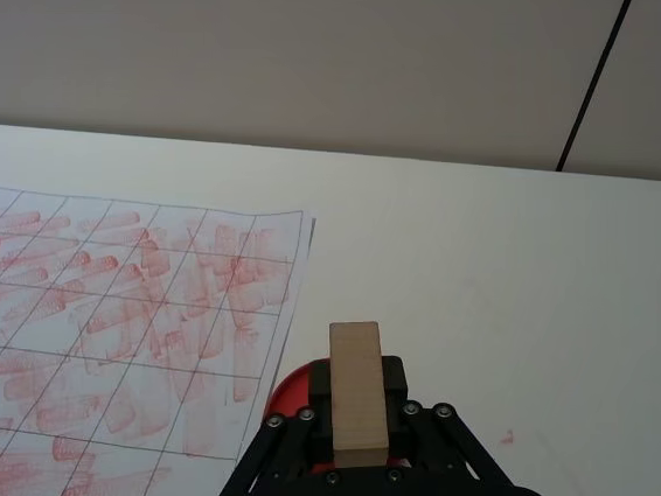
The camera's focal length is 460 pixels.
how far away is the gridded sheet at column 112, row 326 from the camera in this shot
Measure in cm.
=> 24.8cm.
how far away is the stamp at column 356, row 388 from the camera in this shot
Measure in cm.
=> 14.9cm.
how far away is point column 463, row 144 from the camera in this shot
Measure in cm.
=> 36.1cm.
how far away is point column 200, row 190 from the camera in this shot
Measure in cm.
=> 31.6cm.
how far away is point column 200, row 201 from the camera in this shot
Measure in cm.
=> 30.9cm.
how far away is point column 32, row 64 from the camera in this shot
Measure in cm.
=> 34.7cm.
